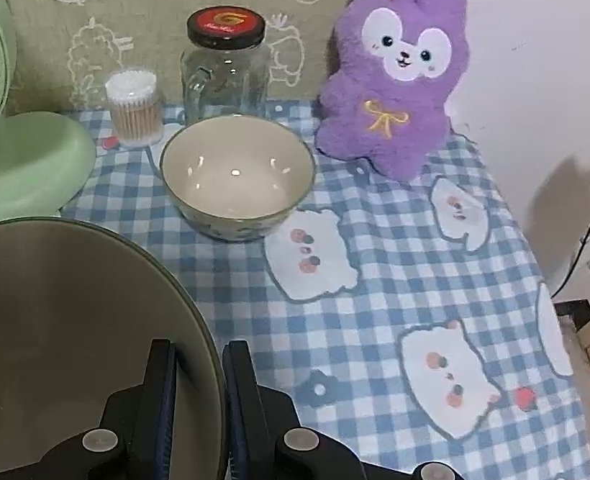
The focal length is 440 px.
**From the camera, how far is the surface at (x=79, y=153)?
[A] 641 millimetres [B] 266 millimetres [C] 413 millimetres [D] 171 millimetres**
[C] 413 millimetres

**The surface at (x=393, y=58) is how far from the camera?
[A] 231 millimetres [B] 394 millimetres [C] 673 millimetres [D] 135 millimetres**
[B] 394 millimetres

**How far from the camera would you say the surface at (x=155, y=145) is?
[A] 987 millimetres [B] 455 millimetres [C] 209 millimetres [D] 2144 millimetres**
[B] 455 millimetres

